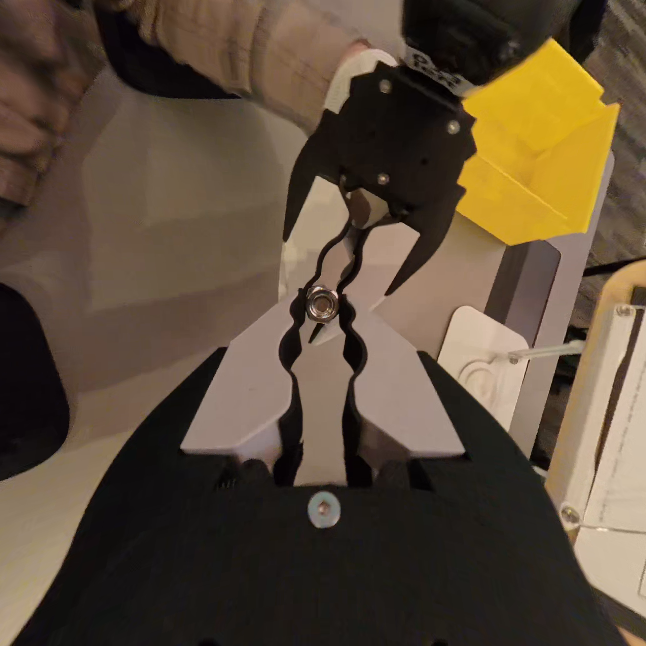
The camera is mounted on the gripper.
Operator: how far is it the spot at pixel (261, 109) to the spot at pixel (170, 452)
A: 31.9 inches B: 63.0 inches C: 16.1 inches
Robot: C
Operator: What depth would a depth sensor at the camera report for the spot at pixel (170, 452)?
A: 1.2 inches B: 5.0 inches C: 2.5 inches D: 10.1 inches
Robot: C
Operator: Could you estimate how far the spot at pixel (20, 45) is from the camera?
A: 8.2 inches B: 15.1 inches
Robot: A
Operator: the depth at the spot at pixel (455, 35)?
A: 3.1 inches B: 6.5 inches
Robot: A
